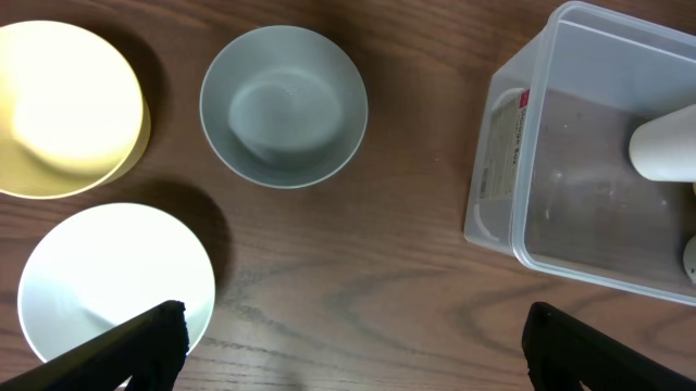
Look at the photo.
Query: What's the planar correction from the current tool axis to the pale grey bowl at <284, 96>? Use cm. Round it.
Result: You point straight at the pale grey bowl at <284, 96> after moving 6 cm left and 2 cm up.
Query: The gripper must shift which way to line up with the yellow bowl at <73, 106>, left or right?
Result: The side of the gripper that the yellow bowl at <73, 106> is on is the left.
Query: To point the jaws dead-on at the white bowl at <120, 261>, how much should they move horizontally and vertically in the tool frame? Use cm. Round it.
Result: To line the gripper up with the white bowl at <120, 261> in its own frame, it should move 18 cm left and 9 cm down.
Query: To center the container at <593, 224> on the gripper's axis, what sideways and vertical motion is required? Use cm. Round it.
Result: In the gripper's frame, pointing the fingers straight at the container at <593, 224> calls for a shift of 24 cm right and 10 cm down.
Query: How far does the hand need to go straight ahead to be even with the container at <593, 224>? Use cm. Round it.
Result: The forward offset of the container at <593, 224> from the gripper's fingertips along the gripper's axis is 22 cm.
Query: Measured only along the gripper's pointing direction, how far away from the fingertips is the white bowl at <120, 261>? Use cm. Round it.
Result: For the fingertips to be even with the white bowl at <120, 261>, the arm must advance 15 cm.
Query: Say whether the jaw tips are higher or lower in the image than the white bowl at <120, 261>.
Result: The jaw tips are lower in the image.
